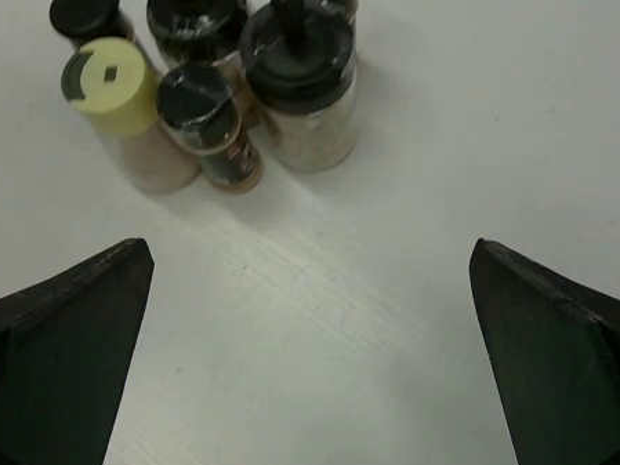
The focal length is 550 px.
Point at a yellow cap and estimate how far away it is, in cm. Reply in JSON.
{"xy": [108, 80], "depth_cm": 28.9}
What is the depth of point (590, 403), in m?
0.083
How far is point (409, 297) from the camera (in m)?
0.339
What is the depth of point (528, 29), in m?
0.400
